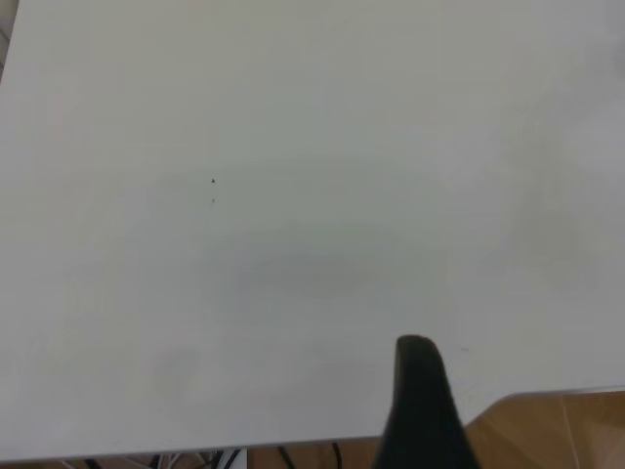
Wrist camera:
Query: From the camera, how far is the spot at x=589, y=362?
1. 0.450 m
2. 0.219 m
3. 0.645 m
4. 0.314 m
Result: 1
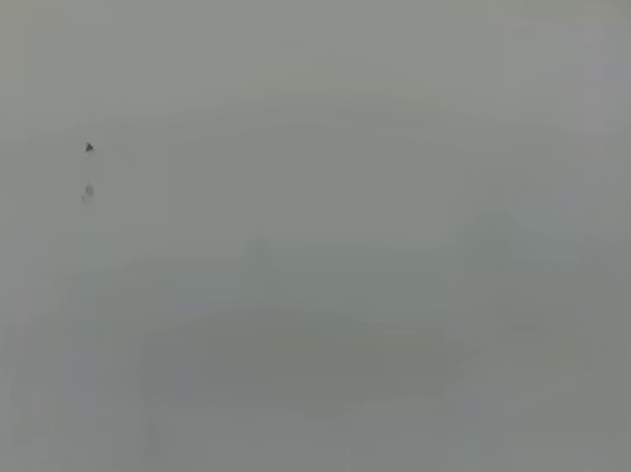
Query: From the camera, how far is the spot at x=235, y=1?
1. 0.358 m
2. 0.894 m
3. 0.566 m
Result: 3
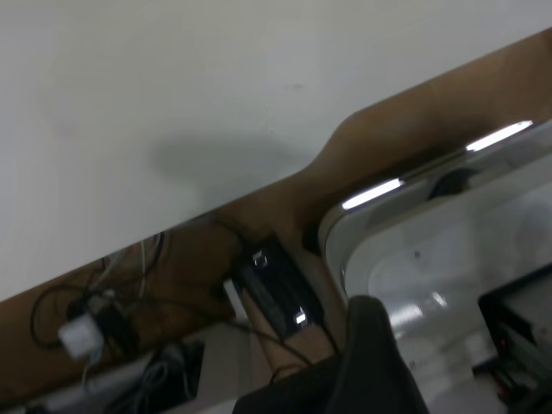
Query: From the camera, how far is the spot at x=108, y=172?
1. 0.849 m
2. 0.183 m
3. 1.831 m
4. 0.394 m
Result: 4
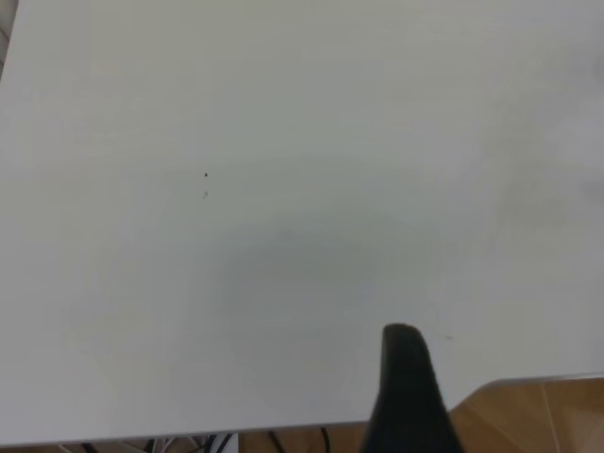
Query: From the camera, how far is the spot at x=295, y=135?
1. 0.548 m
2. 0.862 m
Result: 1
